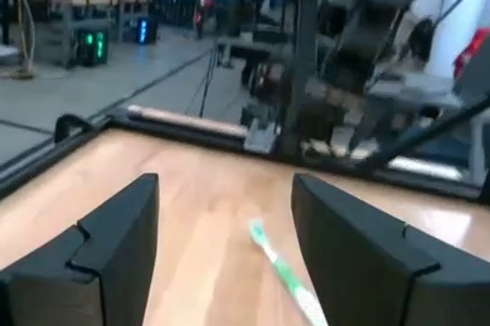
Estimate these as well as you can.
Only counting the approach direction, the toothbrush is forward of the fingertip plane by 24.6 cm.
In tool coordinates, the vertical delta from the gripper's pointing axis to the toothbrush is 27.2 cm down.
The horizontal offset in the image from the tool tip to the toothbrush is 11.2 cm to the right.
